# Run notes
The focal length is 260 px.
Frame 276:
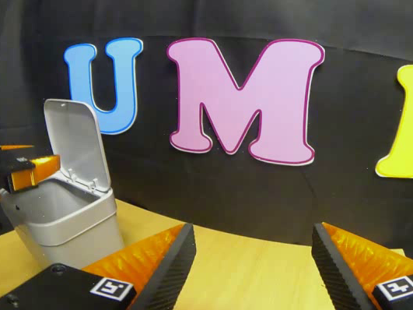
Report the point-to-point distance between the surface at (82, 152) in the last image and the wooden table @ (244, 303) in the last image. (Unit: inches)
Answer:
19.7 in
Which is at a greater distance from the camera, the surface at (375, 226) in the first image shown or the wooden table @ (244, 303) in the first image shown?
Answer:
The surface at (375, 226) in the first image shown
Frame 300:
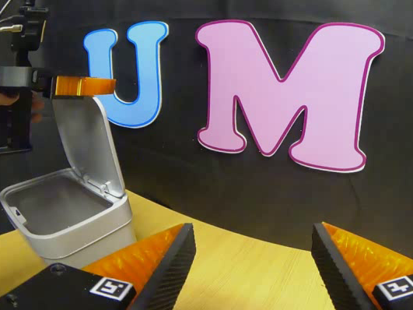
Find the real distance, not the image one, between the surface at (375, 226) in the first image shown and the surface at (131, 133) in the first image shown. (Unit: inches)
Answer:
29.3 in
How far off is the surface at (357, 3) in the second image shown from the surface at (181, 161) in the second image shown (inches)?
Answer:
21.9 in
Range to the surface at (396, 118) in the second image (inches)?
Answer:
12.8 in
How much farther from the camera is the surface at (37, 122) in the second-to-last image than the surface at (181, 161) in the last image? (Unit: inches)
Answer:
8.3 in
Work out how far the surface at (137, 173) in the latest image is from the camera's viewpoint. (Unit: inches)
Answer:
30.7 in
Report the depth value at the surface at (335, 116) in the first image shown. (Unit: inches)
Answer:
17.8 in
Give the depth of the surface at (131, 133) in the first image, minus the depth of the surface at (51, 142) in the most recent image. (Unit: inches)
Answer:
-5.4 in
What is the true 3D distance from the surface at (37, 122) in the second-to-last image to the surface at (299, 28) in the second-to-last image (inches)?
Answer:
39.8 in
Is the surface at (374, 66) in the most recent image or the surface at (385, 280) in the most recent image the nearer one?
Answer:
The surface at (385, 280) in the most recent image
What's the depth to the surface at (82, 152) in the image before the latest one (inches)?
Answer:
17.9 in
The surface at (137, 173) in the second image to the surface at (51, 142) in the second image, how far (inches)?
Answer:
15.7 in
